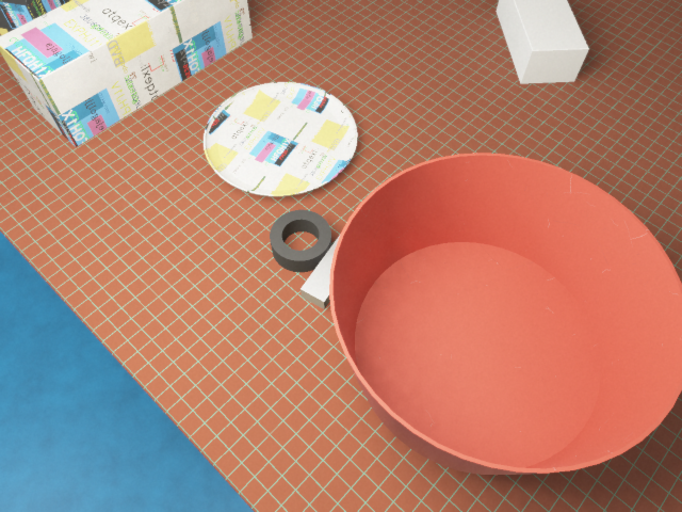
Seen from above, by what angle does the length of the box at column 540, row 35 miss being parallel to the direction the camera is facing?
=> 5 degrees.
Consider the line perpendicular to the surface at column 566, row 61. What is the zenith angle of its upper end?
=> 90 degrees.
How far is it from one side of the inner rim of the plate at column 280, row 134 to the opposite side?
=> 14.7 cm.
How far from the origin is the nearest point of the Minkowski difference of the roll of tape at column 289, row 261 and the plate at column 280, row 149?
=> 2.4 cm.
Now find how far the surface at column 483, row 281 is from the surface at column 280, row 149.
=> 23.2 cm.
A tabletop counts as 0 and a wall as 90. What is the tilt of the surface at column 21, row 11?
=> 90 degrees.
